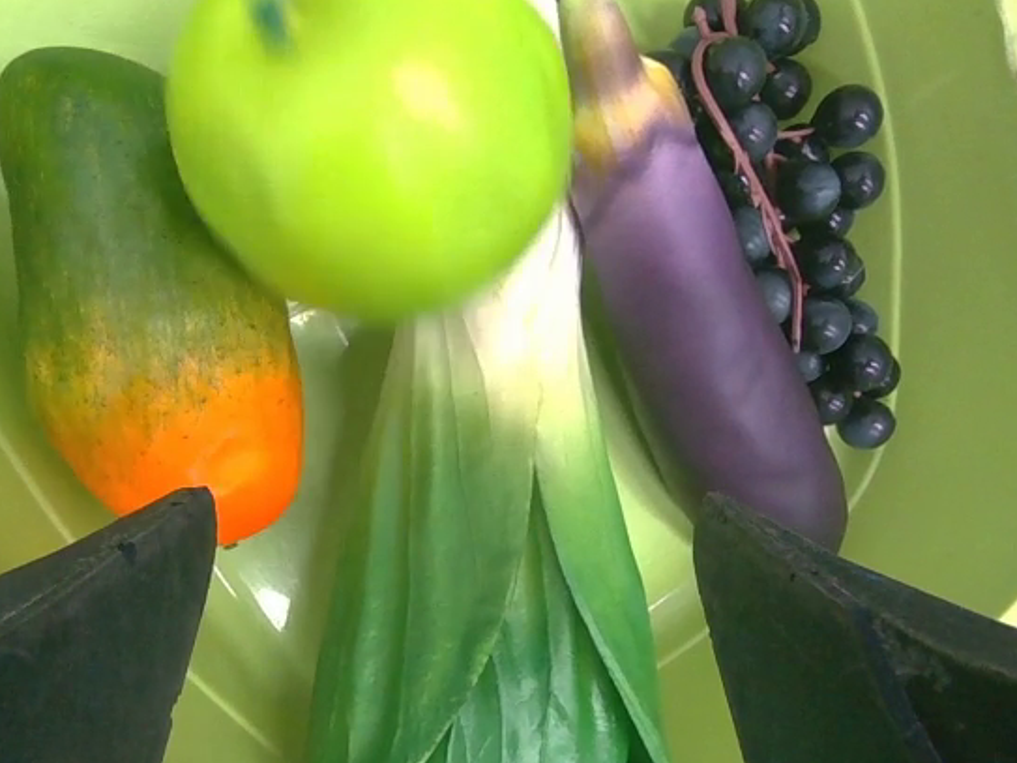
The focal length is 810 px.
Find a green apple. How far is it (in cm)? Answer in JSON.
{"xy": [369, 98], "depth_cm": 14.5}
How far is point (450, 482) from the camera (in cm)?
19.3
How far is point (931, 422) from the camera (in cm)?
27.2
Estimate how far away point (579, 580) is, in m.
0.194
